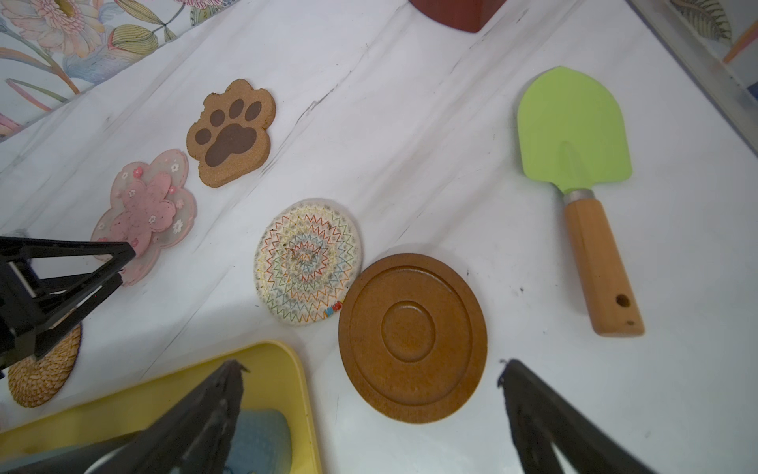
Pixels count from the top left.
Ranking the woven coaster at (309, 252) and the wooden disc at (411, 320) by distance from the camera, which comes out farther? woven coaster
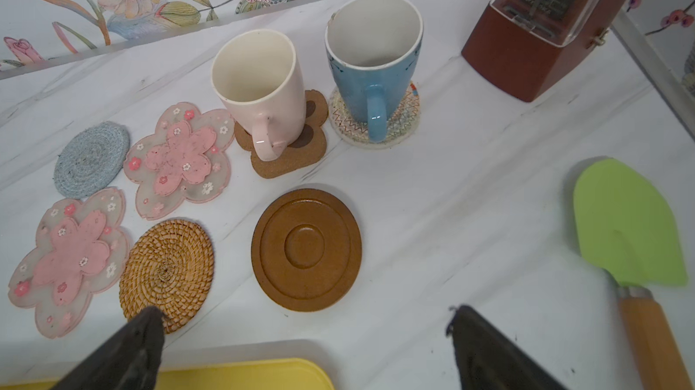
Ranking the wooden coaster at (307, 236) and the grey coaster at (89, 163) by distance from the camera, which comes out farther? grey coaster
